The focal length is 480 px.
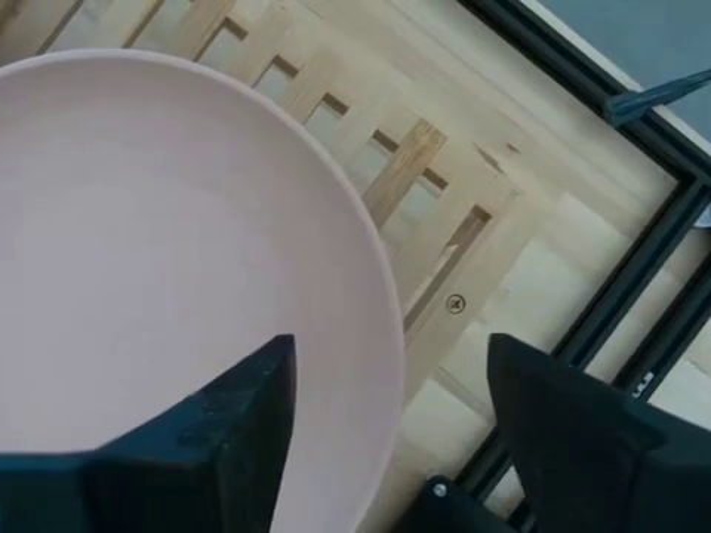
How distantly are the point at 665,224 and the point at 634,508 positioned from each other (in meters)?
0.384

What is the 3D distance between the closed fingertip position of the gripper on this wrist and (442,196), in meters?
0.121

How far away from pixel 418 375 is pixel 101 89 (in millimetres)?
170

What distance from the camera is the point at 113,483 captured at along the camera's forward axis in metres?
0.037

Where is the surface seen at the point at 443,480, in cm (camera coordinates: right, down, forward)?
(6.8, 16.5, 36.7)

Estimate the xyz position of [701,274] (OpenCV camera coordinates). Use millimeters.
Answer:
(279, 7, 386)

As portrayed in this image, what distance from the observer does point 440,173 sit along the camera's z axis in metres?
0.216

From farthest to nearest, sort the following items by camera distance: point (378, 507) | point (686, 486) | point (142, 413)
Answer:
point (378, 507) → point (142, 413) → point (686, 486)

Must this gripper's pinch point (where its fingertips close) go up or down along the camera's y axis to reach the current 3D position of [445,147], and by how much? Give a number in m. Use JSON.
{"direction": "up", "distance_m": 0.073}

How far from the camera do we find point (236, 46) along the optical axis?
0.214 meters

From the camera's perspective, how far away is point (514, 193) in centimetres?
21.8

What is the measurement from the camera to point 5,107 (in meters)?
0.168

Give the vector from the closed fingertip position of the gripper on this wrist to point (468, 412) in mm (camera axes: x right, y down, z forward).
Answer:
(80, 96, 269)

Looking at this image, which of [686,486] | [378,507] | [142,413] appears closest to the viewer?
[686,486]

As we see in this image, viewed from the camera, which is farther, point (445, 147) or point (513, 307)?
point (513, 307)

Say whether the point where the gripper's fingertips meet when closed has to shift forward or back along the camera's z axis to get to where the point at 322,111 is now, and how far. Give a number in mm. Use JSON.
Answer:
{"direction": "forward", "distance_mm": 106}

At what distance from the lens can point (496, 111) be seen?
0.384 meters

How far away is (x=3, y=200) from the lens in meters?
0.184

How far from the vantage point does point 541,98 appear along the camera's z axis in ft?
1.264

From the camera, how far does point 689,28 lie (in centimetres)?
38.8

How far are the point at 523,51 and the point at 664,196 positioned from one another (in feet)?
0.536

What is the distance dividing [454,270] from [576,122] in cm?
24.7

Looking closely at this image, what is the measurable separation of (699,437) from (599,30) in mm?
412

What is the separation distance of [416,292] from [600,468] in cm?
14.8

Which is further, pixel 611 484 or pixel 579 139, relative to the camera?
pixel 579 139

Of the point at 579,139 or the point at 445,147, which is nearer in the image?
the point at 445,147

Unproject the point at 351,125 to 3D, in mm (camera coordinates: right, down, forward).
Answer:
(-2, -63, 214)
